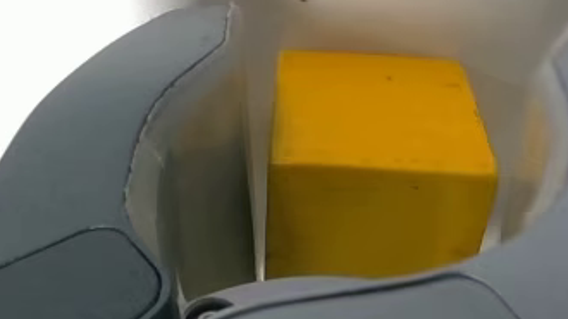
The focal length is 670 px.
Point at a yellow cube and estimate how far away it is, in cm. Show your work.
Location: (382, 164)
Edges: (271, 164), (494, 164)
Size in the image = 494 - 271 = 223 px
Physical size ≈ 4.0 cm
Depth = focal length * physical size / size in the image = 670 * 4.0 / 223 = 12.0 cm
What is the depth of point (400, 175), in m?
0.12
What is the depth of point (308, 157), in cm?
12.0
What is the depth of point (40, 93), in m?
0.17
